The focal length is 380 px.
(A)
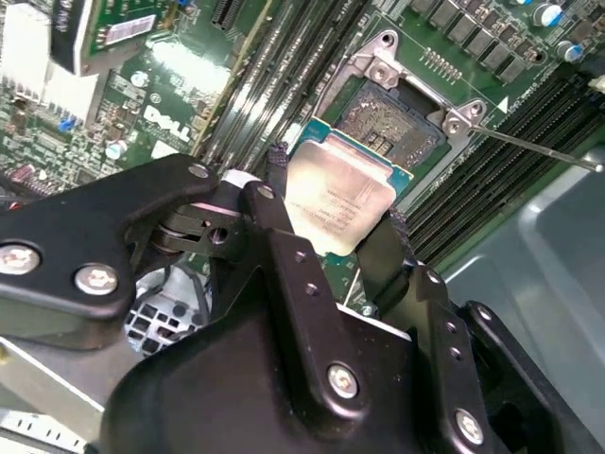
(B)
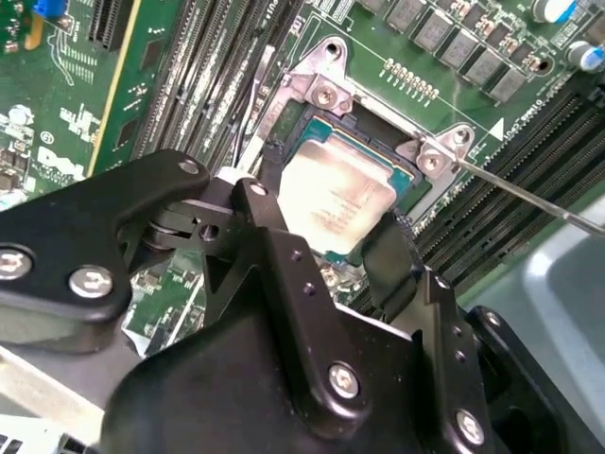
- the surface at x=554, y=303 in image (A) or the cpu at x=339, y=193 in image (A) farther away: the surface at x=554, y=303 in image (A)
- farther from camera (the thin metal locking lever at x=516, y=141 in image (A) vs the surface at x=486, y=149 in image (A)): the surface at x=486, y=149 in image (A)
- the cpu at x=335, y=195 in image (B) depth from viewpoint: 147 mm
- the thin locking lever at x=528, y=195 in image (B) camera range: 145 mm
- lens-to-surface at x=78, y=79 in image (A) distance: 186 mm
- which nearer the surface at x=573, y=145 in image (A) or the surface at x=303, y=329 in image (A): the surface at x=303, y=329 in image (A)
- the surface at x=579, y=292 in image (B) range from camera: 141 mm
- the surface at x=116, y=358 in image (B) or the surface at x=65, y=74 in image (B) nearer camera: the surface at x=116, y=358 in image (B)
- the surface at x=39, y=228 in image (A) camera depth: 63 mm
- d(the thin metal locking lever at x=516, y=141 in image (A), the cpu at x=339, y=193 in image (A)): 79 mm
